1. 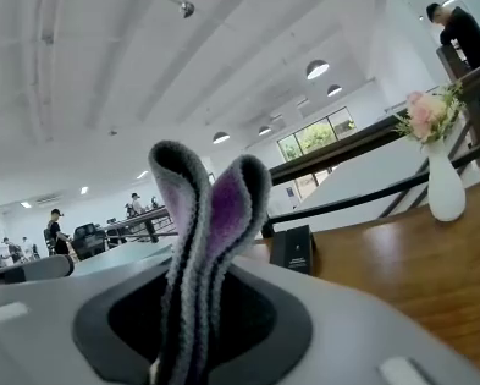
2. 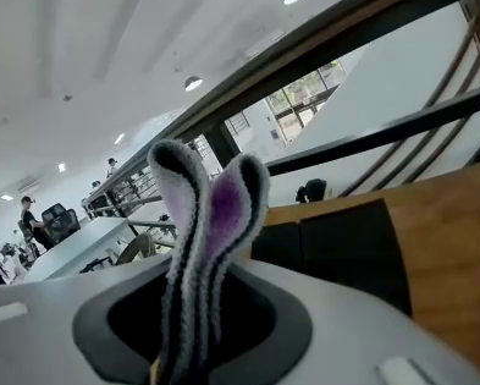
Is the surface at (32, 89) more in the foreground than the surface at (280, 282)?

No

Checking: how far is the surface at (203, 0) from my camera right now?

9.8 ft

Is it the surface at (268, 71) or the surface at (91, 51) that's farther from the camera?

The surface at (91, 51)

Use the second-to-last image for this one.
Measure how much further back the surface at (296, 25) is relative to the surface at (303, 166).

8.5 ft

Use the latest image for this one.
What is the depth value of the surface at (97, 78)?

11.3 ft

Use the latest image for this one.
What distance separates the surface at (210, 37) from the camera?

14.2 ft

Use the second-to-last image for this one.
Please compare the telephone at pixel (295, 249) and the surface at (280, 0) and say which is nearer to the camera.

The telephone at pixel (295, 249)

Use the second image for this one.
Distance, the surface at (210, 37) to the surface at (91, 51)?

11.1 ft

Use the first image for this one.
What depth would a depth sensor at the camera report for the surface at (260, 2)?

8.8 ft

